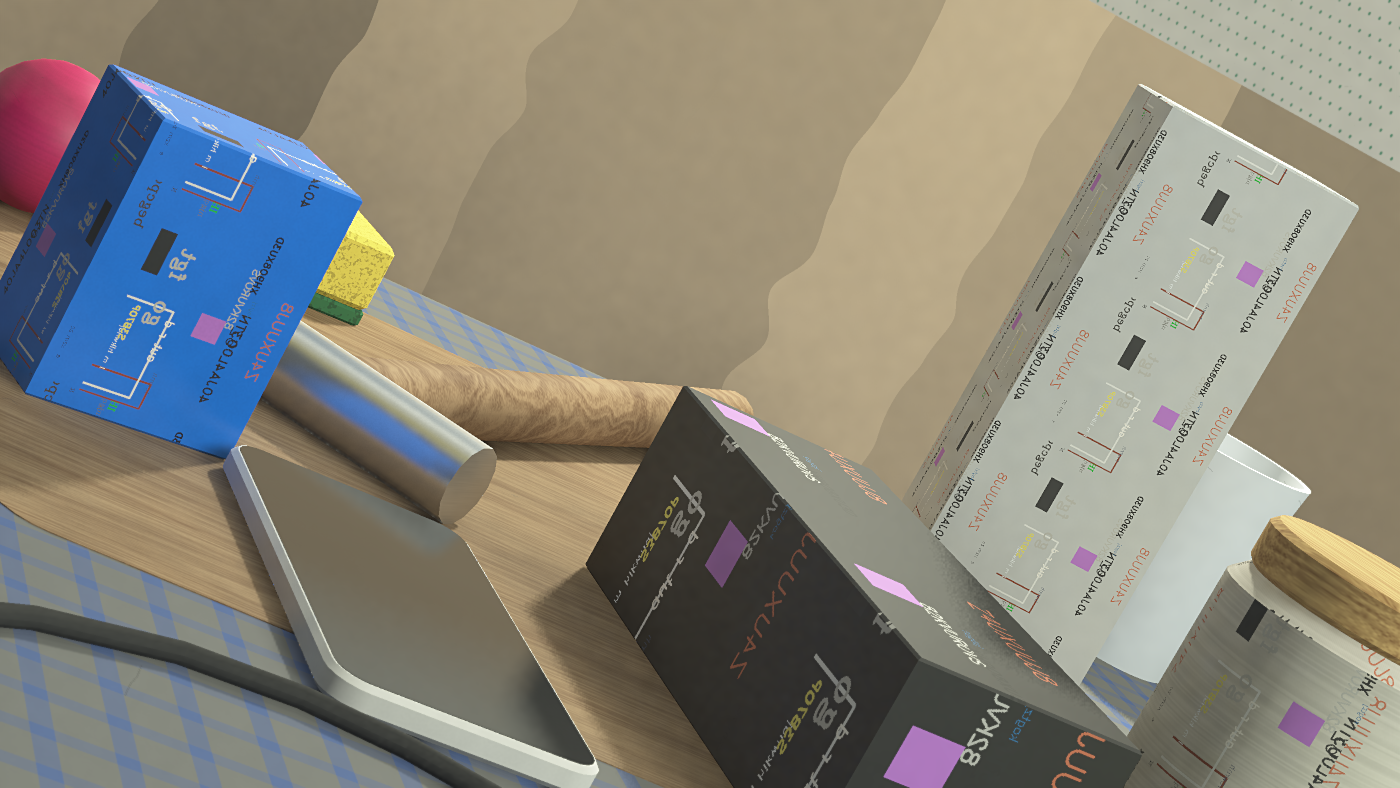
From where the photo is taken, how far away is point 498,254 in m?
1.465

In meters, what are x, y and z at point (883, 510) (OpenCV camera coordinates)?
(0.055, 0.035, 0.907)

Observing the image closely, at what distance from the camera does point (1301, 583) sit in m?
0.824

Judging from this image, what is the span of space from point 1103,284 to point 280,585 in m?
0.349

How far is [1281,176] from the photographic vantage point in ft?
3.251

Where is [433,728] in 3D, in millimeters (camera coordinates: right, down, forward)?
(-63, 79, 714)

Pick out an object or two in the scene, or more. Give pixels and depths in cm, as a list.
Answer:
- box [1123, 369]: 100.3 cm

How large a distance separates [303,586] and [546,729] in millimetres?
70

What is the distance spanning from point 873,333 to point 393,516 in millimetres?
709

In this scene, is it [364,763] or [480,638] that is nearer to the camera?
[364,763]

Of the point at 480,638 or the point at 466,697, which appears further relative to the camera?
the point at 480,638

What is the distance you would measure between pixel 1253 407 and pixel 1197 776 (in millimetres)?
806

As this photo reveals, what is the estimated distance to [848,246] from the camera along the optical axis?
151.5 centimetres

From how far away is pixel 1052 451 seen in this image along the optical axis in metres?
1.008

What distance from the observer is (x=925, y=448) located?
156.5 centimetres

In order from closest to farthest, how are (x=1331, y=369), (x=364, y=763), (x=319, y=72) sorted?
(x=364, y=763) → (x=319, y=72) → (x=1331, y=369)

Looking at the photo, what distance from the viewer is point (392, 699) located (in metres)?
0.709

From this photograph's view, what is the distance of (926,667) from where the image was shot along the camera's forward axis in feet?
2.465
